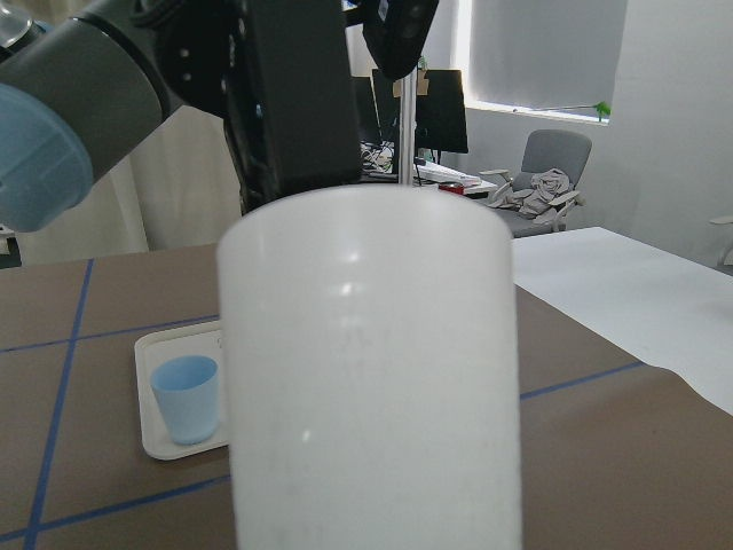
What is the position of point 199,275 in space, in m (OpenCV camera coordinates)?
(-0.350, 0.005, 1.105)

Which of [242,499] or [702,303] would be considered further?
[702,303]

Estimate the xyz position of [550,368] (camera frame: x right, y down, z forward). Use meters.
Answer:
(0.267, 0.140, 0.776)

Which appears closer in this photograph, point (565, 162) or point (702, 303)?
point (702, 303)

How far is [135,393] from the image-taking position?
2.369 feet

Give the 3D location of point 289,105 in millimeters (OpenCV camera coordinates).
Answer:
(-25, -53, 166)

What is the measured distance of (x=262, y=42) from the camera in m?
0.162

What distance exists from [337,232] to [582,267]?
1.410 meters

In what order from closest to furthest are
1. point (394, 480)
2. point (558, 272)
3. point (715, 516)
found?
1. point (394, 480)
2. point (715, 516)
3. point (558, 272)

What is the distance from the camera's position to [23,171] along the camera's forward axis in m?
0.280

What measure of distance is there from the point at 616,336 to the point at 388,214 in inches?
42.36

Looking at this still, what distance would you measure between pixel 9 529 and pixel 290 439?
55.6 centimetres

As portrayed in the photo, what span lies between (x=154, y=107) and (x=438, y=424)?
27.0 centimetres

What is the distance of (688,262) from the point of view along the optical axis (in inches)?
56.72

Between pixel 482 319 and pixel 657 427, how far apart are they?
0.641 m

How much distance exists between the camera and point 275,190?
176 mm

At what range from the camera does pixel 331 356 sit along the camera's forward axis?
0.120m

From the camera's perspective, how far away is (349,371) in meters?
0.119

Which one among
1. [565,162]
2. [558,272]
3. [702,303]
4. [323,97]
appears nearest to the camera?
[323,97]

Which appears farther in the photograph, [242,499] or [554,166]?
[554,166]

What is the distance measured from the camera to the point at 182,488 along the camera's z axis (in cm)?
56.4

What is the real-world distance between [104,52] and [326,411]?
264 mm

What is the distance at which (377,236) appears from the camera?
0.124 m
